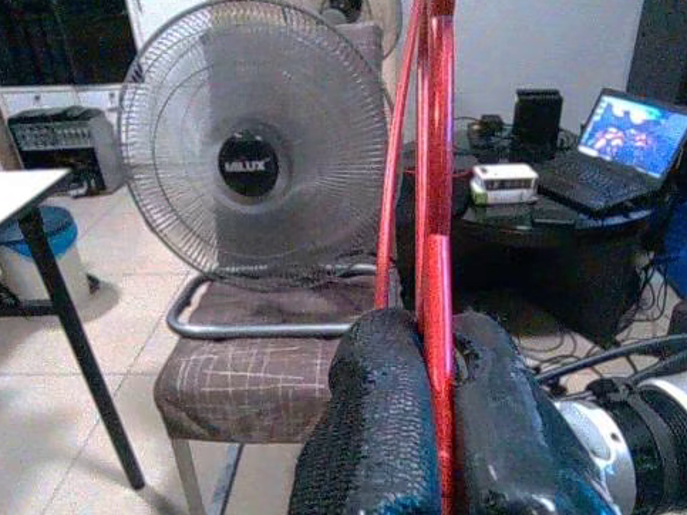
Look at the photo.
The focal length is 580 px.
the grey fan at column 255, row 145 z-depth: 88.0 cm
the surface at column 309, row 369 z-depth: 98.0 cm
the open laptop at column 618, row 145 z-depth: 158.8 cm
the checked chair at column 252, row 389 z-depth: 96.7 cm
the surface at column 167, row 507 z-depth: 120.4 cm
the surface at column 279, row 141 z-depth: 89.7 cm
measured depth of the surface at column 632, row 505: 25.0 cm
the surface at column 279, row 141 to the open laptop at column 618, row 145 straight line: 111.8 cm
